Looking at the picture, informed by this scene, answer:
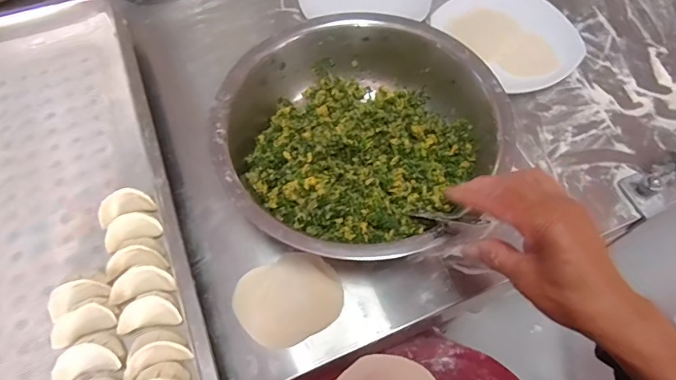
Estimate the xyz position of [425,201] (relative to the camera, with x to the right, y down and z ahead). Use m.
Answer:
(0.084, 0.011, 0.421)

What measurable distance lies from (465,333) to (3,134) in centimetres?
89.3

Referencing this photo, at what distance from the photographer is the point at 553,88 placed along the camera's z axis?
552 millimetres

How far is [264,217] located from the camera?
1.258 ft

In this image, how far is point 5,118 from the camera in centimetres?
54.7

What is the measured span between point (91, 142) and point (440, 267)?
41.4 cm

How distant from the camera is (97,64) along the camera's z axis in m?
0.587

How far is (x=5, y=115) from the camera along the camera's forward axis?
0.550m

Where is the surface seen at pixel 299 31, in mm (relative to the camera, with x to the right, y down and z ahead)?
(-41, -173, 489)

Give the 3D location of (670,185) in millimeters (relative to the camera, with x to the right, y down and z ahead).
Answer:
(369, -5, 472)

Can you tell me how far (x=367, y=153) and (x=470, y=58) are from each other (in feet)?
0.489

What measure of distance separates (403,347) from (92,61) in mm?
517

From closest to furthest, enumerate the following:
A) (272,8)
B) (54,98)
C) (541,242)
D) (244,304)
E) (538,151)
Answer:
(541,242) → (244,304) → (538,151) → (54,98) → (272,8)

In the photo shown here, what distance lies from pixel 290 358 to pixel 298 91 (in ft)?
0.967

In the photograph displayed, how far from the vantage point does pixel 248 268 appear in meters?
0.453

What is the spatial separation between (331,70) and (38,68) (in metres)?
0.367

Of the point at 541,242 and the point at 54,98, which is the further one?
the point at 54,98

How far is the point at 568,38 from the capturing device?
22.60 inches

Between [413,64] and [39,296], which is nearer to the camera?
[39,296]

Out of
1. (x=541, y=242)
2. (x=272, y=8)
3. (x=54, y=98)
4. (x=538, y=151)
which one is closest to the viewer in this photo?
(x=541, y=242)

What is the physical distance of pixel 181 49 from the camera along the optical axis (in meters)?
0.614

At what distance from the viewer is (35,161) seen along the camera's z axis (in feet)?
1.693

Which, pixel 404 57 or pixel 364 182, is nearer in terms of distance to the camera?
pixel 364 182
